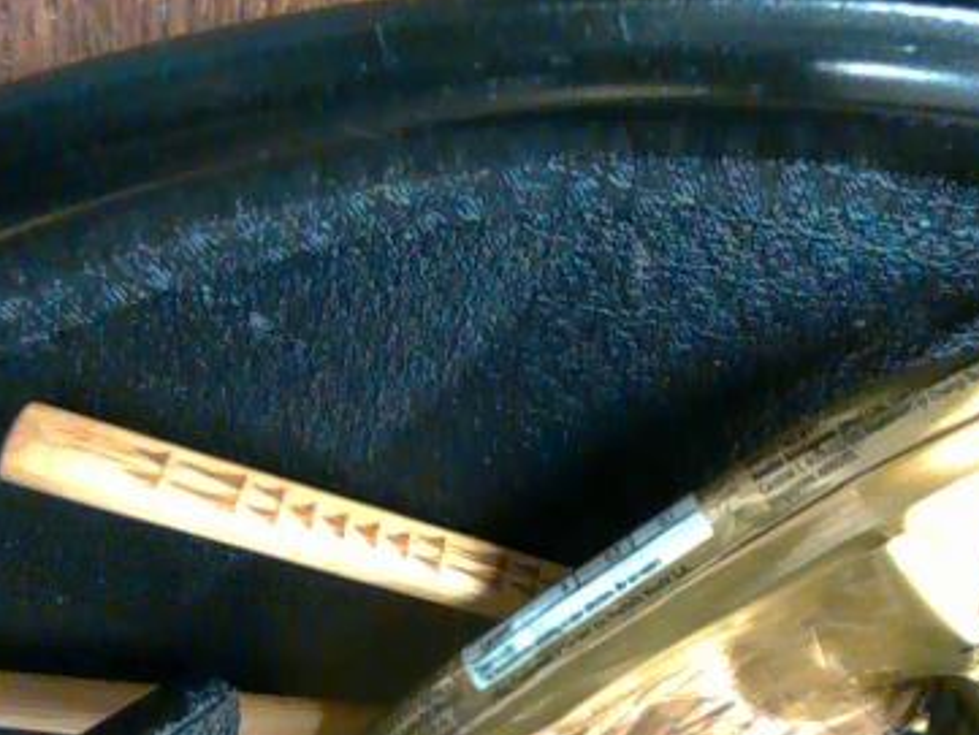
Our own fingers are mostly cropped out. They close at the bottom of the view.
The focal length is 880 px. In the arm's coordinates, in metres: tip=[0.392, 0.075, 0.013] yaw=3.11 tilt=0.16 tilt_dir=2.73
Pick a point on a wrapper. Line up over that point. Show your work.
Wrapper: pixel (888, 560)
Where the gripper would land: (573, 718)
Gap right in the image ≈ 0.026 m
Gap up in the image ≈ 0.026 m
Image right, in the arm's axes = (cos(yaw), sin(yaw)) = (cos(3.11), sin(3.11)) = (-1.000, 0.032)
Image up, in the arm's axes = (-sin(yaw), cos(yaw)) = (-0.032, -1.000)
Move = gap right × image right + gap up × image up = 0.026 × (-1.000, 0.032) + 0.026 × (-0.032, -1.000) = (-0.027, -0.025) m
Goal = tip + move = (0.392, 0.075) + (-0.027, -0.025) = (0.365, 0.050) m
Distance to move = √((-0.027)² + (-0.025)²) = 0.037 m
Lined up before the move (within 0.02 m)? 0.037 ≥ 0.02, so no
